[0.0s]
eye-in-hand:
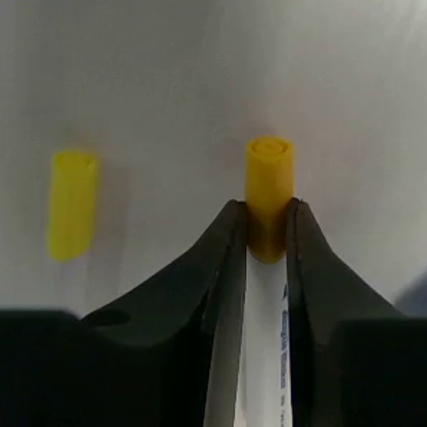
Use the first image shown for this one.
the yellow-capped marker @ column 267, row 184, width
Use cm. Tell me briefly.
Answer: Approximately 1.2 cm.
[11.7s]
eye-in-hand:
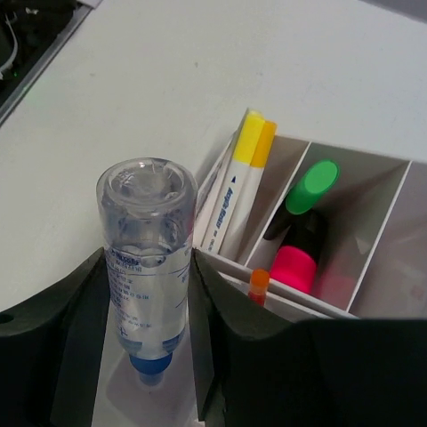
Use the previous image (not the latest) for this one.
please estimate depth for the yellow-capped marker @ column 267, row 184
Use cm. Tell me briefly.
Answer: 13.8 cm from the camera.
